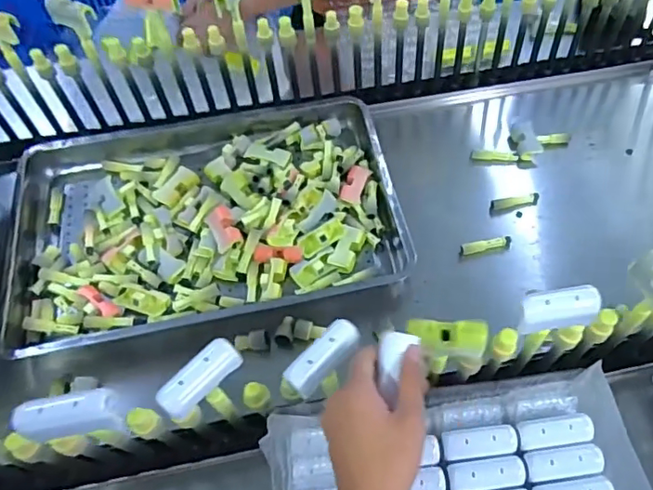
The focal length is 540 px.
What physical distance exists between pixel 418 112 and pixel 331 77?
0.23m

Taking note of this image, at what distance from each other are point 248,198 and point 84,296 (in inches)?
11.02

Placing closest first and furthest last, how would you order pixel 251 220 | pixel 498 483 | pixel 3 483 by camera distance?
pixel 498 483 → pixel 3 483 → pixel 251 220

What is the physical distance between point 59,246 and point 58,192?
11.2cm

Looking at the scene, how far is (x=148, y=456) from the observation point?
664 millimetres

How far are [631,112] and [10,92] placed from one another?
114.5 cm

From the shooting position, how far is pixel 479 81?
1.04 metres

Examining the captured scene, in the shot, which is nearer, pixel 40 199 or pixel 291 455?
pixel 291 455

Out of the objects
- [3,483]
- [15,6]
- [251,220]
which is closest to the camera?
[3,483]

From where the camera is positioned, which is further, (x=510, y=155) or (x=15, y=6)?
(x=15, y=6)

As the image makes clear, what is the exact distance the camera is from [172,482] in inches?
26.69

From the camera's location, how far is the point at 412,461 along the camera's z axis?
15.77 inches

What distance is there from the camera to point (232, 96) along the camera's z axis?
1000 mm

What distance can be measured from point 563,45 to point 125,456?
98.3 centimetres

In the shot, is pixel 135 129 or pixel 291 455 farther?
pixel 135 129

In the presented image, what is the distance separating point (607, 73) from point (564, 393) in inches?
32.07

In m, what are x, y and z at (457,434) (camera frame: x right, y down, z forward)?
(0.135, 0.195, 0.539)

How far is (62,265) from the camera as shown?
0.87 meters

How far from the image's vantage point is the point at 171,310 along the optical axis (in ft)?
2.62

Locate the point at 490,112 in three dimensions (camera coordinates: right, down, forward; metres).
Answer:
(0.366, -0.291, 1.184)

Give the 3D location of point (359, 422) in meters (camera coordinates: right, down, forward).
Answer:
(0.026, 0.137, 0.410)

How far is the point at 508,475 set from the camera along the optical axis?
0.51 m

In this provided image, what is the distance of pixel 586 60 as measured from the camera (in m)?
1.04
